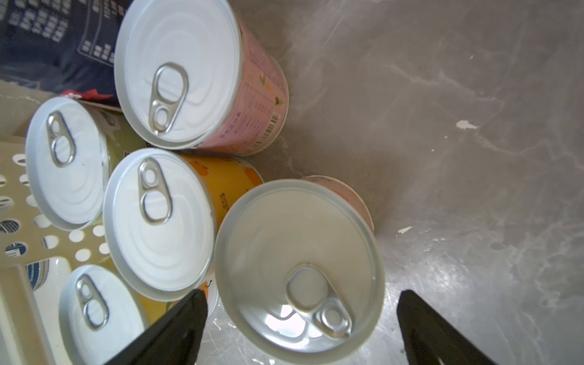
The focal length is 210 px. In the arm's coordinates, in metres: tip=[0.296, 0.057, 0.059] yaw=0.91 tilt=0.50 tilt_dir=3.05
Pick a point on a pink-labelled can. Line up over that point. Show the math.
Pink-labelled can: pixel (300, 269)
Where the gripper would land: (299, 301)
Error right in the picture ≈ 0.002 m
Error up in the picture ≈ 0.017 m
Picture right, in the arm's axes = (cos(yaw), sin(yaw)) = (cos(0.91), sin(0.91)) = (0.614, 0.790)
Picture up, in the arm's axes = (-sin(yaw), cos(yaw)) = (-0.790, 0.614)
Move = error right * picture right + error up * picture up = 0.002 * (0.614, 0.790) + 0.017 * (-0.790, 0.614) = (-0.012, 0.012) m
New position = tip + move = (0.296, 0.057) + (-0.012, 0.012) = (0.284, 0.069) m
Length of the move = sqrt((-0.012)^2 + 0.012^2) = 0.017 m
Lined up already (within 0.02 m)? 0.017 < 0.02, so yes
